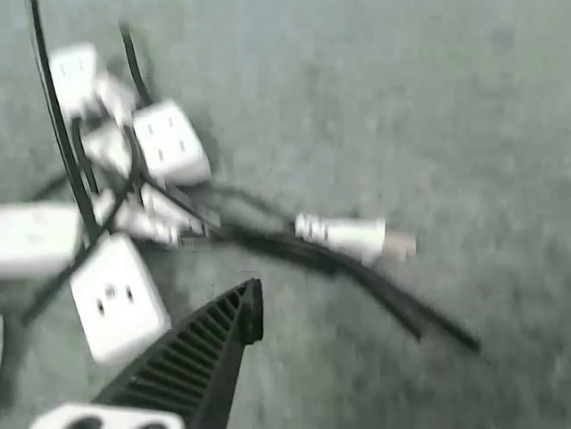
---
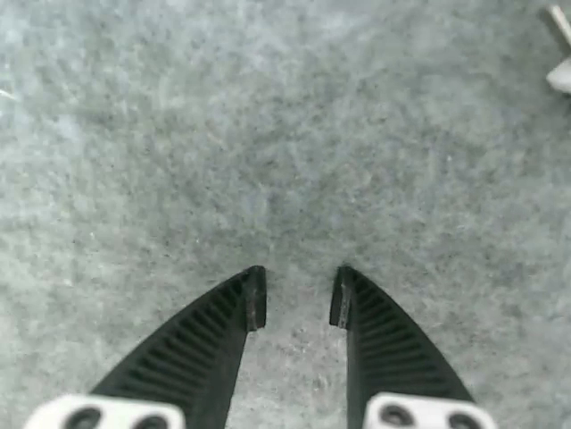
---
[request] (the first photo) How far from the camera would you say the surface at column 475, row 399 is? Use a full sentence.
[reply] Measured from the camera, the surface at column 475, row 399 is 157 mm away.
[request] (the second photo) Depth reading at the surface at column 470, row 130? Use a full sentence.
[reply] The depth of the surface at column 470, row 130 is 139 mm.
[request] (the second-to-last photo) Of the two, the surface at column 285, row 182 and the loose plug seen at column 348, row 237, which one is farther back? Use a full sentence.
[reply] As for the surface at column 285, row 182 and the loose plug seen at column 348, row 237, the farther away is the surface at column 285, row 182.
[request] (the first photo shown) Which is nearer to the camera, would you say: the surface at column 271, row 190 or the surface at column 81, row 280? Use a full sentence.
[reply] Measured from the camera, the closer of the surface at column 271, row 190 and the surface at column 81, row 280 is the surface at column 81, row 280.
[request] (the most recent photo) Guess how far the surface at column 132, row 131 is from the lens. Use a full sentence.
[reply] Judging by eye, the surface at column 132, row 131 is 143 mm from the camera.
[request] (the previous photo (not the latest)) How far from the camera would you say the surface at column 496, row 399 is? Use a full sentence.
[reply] The depth of the surface at column 496, row 399 is 157 mm.
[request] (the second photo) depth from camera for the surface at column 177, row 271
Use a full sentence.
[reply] The estimated depth of the surface at column 177, row 271 from the camera is 158 mm.
